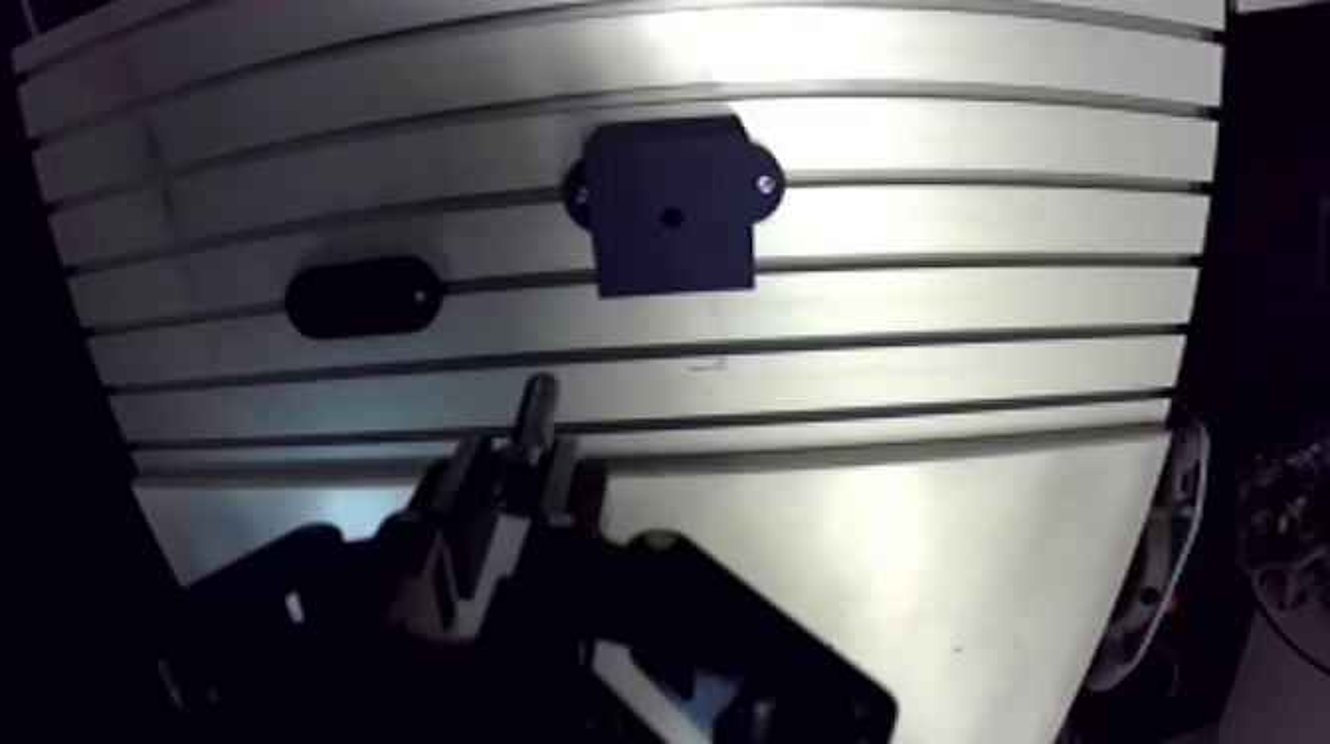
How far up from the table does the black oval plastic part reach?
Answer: around 1.0 inches
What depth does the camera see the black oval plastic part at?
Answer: around 16.6 inches
